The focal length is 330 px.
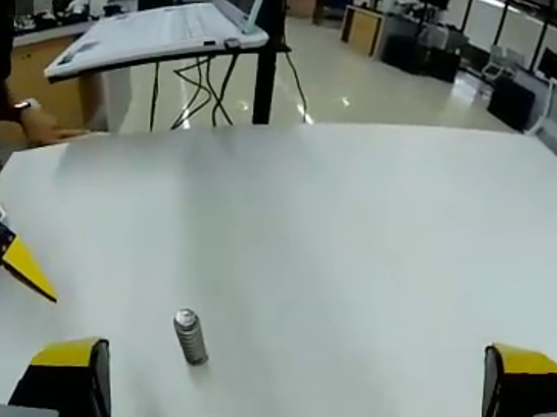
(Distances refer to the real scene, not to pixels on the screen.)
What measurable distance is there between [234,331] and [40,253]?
20.3 cm

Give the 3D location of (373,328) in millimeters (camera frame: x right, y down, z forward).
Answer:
(75, 97, 240)

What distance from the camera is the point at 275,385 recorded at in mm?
198

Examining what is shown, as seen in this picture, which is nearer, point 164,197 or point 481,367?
point 481,367

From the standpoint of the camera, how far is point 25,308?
20.3 centimetres

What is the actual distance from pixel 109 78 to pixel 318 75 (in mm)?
2321

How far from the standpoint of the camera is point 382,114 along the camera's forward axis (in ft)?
9.105

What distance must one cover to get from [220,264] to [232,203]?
0.083m

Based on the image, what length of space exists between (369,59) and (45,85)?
14.652 ft

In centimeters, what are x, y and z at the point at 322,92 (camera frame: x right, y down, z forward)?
(42.7, -112.7, 299.7)

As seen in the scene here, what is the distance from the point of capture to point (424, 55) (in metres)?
4.285

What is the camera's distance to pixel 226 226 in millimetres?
311

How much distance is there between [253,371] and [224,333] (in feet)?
0.121

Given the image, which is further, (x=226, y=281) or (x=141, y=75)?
(x=141, y=75)

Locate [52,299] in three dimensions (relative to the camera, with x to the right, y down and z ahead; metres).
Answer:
(-0.149, 0.060, 0.170)

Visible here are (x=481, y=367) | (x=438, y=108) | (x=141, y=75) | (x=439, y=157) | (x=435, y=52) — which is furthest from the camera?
(x=435, y=52)

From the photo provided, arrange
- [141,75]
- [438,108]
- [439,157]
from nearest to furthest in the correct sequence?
[439,157]
[141,75]
[438,108]

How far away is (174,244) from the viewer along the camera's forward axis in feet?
0.936

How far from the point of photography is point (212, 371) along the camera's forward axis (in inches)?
7.88

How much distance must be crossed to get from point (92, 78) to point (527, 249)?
2285 millimetres

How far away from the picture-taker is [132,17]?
1.528 ft

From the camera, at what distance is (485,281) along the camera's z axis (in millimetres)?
287

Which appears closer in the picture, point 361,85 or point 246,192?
point 246,192
